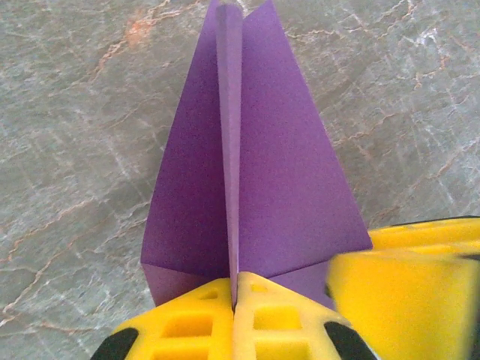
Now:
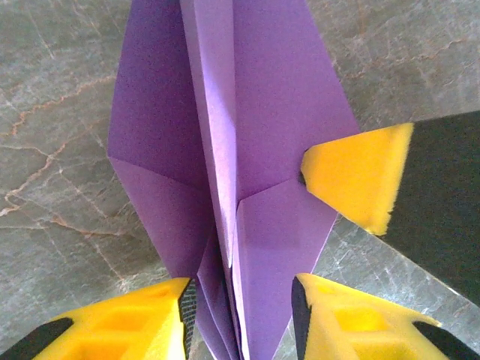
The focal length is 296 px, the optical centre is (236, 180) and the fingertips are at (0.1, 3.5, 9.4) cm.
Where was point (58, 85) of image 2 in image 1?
[43, 215]
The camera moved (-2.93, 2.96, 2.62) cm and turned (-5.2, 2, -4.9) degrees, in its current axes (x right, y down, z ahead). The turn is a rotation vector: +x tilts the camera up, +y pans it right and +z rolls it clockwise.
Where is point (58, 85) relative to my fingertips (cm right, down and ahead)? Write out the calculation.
Same point in image 1: (43, 215)
Lens distortion: small
With the camera's turn undone = (43, 215) rotated by (5.2, -2, 4.9) degrees = (28, 171)
Disparity in y = 171 − 85 = 86 px
Pixels from centre = 171 − 180 = -9 px
Depth = (focal length × move down − pixels from centre × move ahead) / disparity = (296 × 2.96 − (-9) × 2.62) / 86 = (876.16 − (-23.58)) / 86 = 899.74 / 86 = 10.5 cm
Right of the camera = (x − centre x) × depth / focal length = (58 − 236) × 10.5 / 296 = -6.3 cm
Down from the camera = (y − centre y) × depth / focal length = (85 − 180) × 10.5 / 296 = -3.4 cm
From the fingertips = (right, down, depth) − fingertips = (-6.3, -3.4, 10.5) − (0.1, 3.5, 9.4) = (-6.4, -6.9, 1.1) cm
Between the fingers? no
